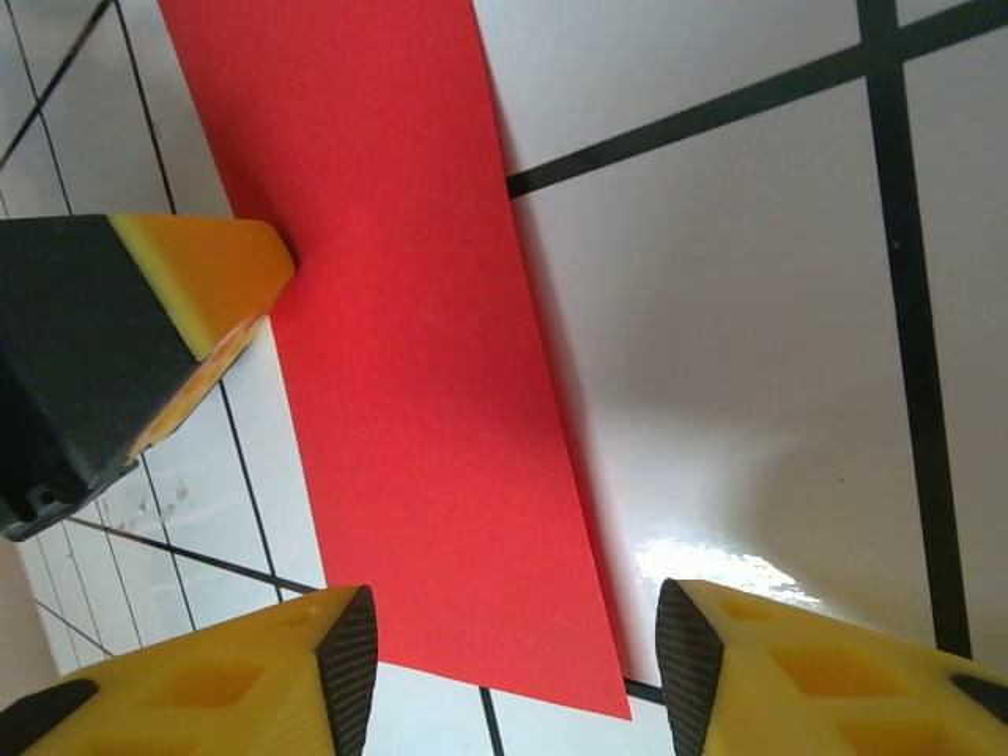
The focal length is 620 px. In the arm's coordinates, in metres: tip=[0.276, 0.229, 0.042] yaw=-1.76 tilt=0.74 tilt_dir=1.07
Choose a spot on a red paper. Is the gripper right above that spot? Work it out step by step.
Red paper: pixel (348, 114)
Going straight down, the gripper lands at: (627, 534)
Gap right in the image ≈ -0.071 m
Gap up in the image ≈ 0.081 m
Image right, in the arm's axes = (cos(yaw), sin(yaw)) = (cos(-1.76), sin(-1.76)) = (-0.188, -0.982)
Image up, in the arm's axes = (-sin(yaw), cos(yaw)) = (0.982, -0.188)
Move = gap right · image right + gap up · image up = -0.071 · (-0.188, -0.982) + 0.081 · (0.982, -0.188) = (0.093, 0.054) m
Target = tip + move = (0.276, 0.229) + (0.093, 0.054) = (0.369, 0.283) m
Length of the move = √(0.093² + 0.054²) = 0.108 m
Lined up (within 0.02 m)? 0.108 ≥ 0.02, so no
